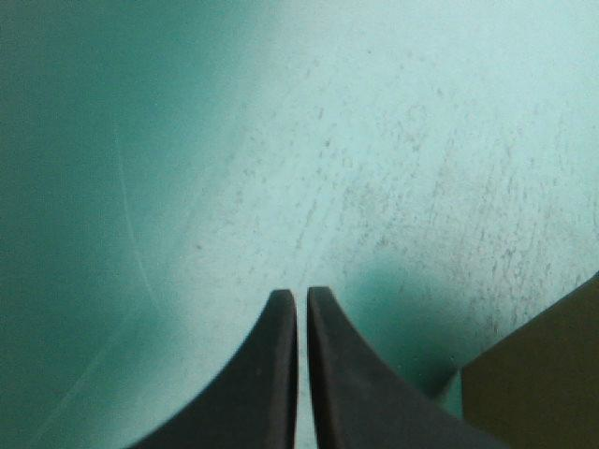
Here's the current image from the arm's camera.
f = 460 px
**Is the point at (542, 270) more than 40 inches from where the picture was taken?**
nope

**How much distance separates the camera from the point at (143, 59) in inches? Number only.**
11.5

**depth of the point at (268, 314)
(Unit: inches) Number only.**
4.0

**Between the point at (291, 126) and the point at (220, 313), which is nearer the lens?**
point at (220, 313)

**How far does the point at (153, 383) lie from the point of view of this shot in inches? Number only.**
10.1

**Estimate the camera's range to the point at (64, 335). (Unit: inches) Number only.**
9.7

